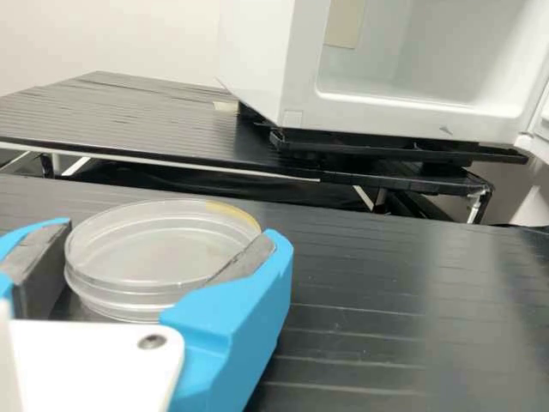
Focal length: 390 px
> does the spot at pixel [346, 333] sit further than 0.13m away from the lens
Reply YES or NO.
YES
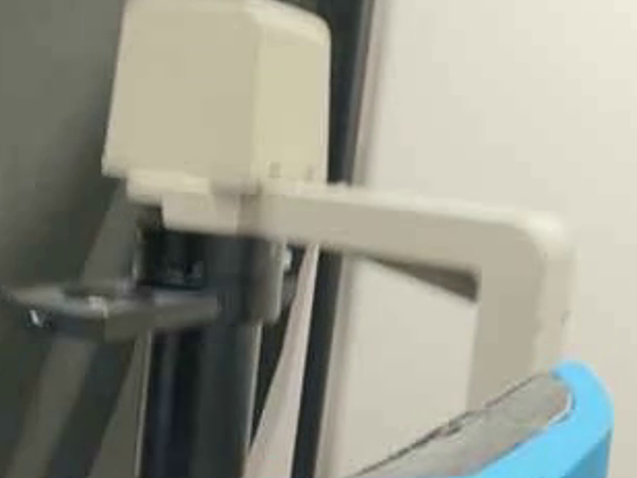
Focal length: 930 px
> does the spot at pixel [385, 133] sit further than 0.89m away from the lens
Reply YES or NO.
YES
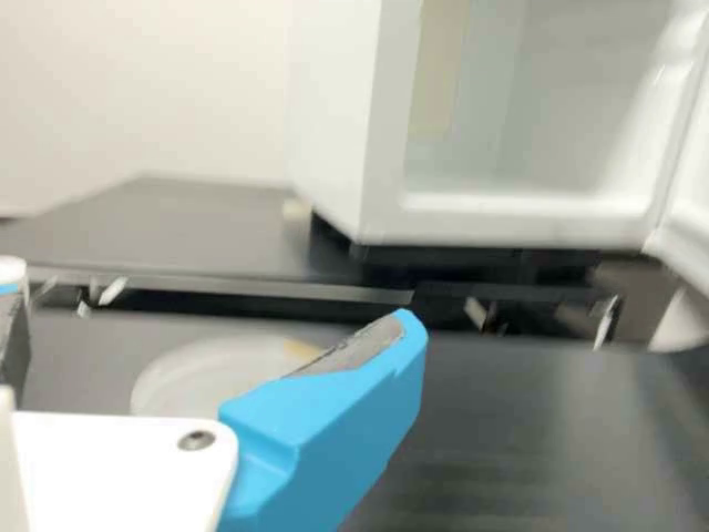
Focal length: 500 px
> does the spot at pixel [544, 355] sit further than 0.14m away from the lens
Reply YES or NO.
YES
